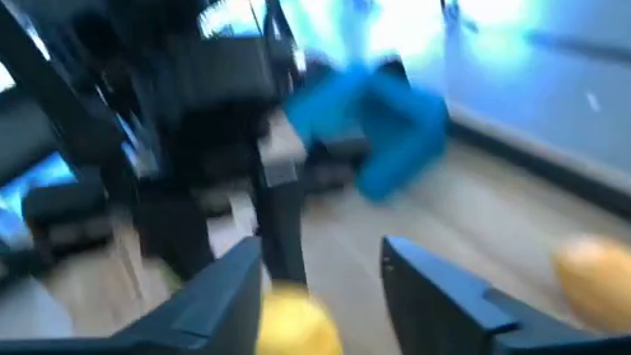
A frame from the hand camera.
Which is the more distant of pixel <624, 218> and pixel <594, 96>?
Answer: pixel <594, 96>
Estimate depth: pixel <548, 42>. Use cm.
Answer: 199.0 cm
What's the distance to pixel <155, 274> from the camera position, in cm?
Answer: 51.5 cm
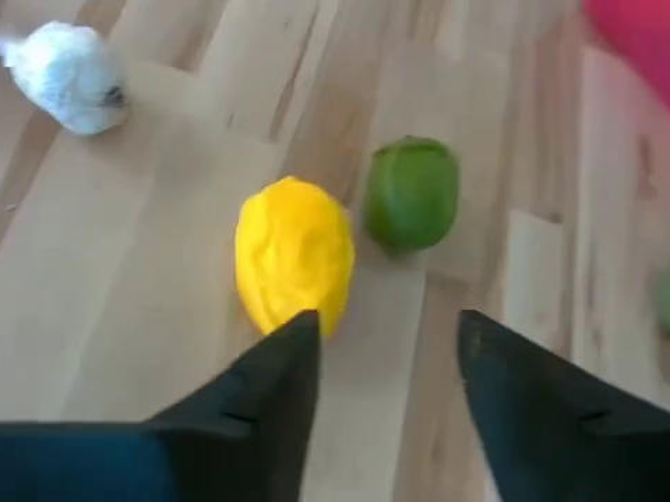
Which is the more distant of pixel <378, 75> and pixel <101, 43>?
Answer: pixel <378, 75>
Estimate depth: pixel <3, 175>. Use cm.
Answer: 18.9 cm
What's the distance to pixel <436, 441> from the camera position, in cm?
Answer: 20.1 cm
